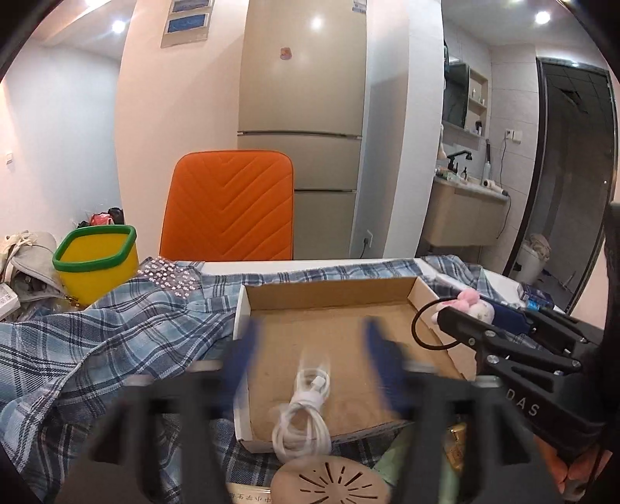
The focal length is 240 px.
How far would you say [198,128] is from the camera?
3.851 feet

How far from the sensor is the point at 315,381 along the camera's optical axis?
0.647ft

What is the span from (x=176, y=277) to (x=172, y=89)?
4.662ft

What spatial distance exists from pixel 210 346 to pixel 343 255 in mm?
998

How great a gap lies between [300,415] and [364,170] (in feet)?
5.08

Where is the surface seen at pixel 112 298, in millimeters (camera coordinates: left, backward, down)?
(244, -217, 49)

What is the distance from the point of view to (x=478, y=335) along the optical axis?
4.24 inches

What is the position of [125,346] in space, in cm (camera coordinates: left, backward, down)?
(16.8, -15.9, 8.1)

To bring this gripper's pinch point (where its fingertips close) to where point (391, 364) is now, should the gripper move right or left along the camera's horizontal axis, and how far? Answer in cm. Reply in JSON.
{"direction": "right", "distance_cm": 3.0}

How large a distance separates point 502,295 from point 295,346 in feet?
1.37

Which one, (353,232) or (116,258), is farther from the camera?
(353,232)

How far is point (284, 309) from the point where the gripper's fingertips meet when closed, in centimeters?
17.2

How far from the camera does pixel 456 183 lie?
44.68 inches

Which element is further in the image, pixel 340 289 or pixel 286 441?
pixel 340 289

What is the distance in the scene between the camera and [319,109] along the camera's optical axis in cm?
82.6

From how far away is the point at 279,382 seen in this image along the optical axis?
0.21m

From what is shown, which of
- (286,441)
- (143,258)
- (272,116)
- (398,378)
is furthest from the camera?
(143,258)

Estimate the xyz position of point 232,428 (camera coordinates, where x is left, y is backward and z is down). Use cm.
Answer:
(6.4, -15.6, 14.3)

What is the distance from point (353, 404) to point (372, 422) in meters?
0.03

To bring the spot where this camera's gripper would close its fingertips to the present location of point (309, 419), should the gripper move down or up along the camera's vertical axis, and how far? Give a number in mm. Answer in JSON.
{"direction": "down", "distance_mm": 86}

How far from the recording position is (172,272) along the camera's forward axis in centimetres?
31.4

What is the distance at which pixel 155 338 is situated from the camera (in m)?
0.19

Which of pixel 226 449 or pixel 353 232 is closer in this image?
pixel 226 449

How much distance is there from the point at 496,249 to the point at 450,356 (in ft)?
6.30

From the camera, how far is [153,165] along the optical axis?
3.964 ft

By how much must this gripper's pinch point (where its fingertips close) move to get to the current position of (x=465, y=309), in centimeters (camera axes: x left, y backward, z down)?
(-11.0, -0.7, 0.1)

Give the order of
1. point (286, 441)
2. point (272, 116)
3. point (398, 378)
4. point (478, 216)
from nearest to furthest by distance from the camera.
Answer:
point (398, 378)
point (286, 441)
point (272, 116)
point (478, 216)
